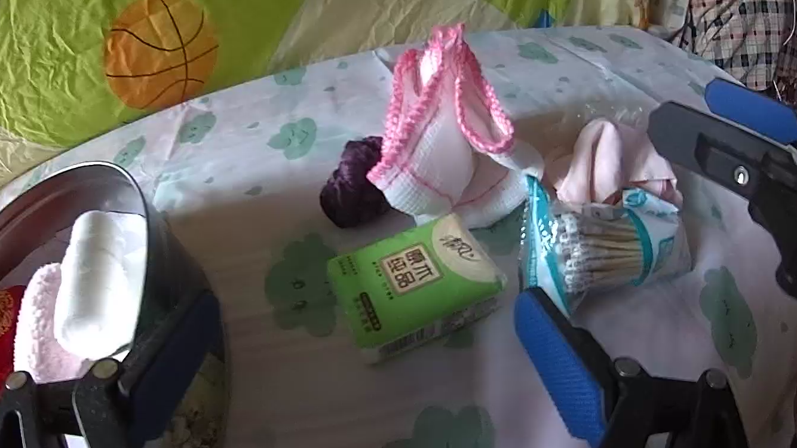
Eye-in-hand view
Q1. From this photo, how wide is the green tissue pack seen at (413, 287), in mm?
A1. 65 mm.

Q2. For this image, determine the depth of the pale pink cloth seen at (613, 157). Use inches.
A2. 6.4 in.

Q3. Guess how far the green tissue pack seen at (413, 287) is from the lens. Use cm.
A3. 14.6 cm.

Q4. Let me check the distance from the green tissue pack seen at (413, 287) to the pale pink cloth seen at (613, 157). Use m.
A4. 0.128 m.

